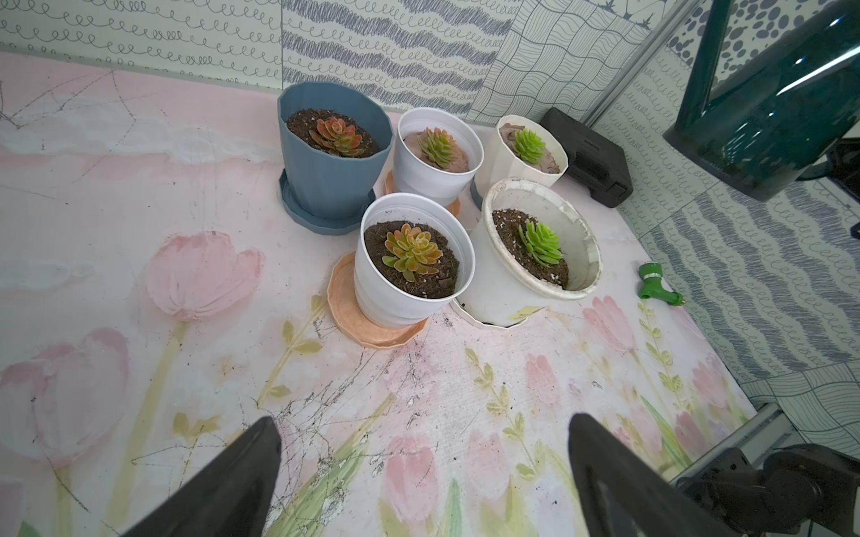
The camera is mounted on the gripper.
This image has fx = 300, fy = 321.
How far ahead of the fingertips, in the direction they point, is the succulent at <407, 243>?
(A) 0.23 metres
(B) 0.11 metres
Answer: A
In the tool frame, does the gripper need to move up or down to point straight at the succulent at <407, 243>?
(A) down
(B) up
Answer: A
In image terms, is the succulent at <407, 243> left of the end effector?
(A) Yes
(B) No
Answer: A
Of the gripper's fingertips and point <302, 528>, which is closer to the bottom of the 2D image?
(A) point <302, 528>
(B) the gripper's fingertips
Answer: A
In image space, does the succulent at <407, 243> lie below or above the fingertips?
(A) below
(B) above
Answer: B
